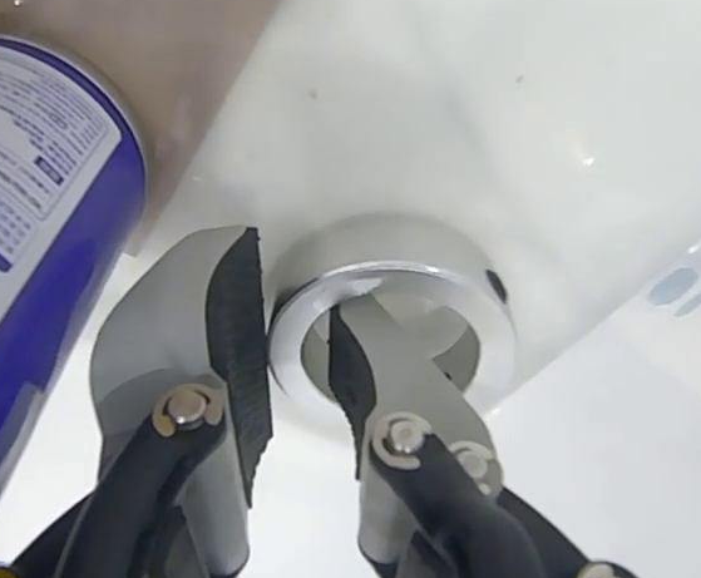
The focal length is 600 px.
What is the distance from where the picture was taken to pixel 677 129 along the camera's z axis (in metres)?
0.103

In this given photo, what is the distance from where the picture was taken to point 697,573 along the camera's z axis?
0.229m

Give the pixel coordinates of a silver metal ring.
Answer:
[428,258]

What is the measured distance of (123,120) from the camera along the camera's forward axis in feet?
0.328

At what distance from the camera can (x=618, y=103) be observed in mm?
100

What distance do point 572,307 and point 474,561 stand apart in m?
0.071

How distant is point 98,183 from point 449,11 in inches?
2.34

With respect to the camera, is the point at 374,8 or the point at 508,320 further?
the point at 508,320

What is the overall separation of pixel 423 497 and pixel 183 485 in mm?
33

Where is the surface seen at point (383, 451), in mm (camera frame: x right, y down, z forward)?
(5, 24, 88)

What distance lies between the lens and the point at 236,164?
4.31 inches

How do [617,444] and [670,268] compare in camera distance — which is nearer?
[670,268]

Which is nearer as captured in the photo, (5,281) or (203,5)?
(5,281)

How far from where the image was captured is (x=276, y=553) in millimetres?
215

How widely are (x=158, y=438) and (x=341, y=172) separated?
56mm

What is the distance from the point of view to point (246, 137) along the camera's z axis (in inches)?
4.17

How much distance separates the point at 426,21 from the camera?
3.65 inches

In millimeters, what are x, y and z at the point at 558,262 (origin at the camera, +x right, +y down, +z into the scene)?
(42, -5, 122)
